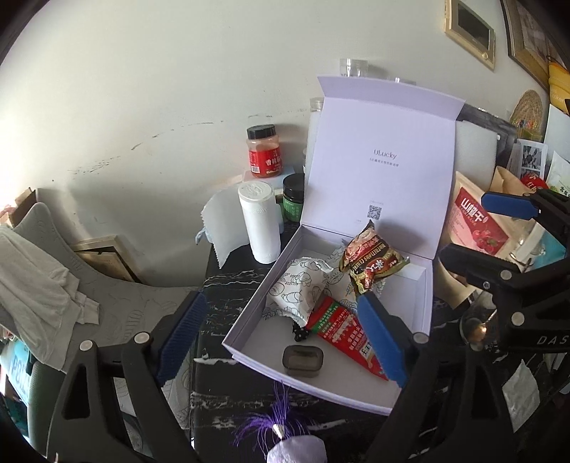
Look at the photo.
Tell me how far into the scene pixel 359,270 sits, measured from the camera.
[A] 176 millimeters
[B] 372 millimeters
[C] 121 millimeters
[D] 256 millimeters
[D]
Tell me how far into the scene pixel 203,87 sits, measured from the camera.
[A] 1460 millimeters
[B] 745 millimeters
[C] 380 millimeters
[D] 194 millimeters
[C]
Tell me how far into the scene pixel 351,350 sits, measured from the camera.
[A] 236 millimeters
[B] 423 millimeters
[A]
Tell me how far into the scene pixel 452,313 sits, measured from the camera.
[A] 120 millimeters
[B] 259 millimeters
[B]
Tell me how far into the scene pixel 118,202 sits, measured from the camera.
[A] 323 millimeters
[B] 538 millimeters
[B]
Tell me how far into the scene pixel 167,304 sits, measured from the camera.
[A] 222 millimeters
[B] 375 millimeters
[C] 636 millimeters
[C]
